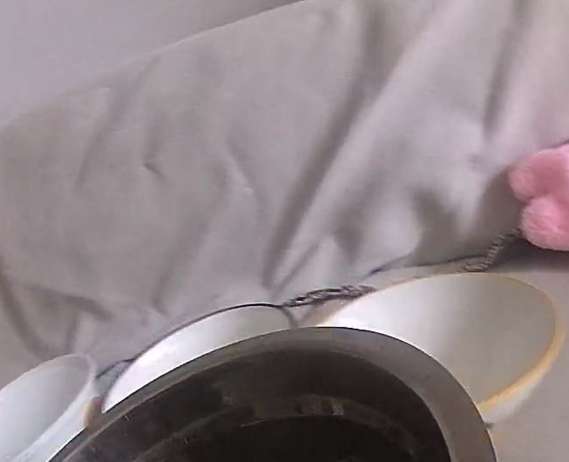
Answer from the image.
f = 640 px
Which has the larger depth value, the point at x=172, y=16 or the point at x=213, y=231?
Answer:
the point at x=172, y=16
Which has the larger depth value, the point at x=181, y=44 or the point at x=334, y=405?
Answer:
the point at x=181, y=44
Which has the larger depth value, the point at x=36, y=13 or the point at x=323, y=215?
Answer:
the point at x=36, y=13
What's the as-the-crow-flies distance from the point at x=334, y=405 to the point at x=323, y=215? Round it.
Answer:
18in
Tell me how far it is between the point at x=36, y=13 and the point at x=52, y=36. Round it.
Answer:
2in
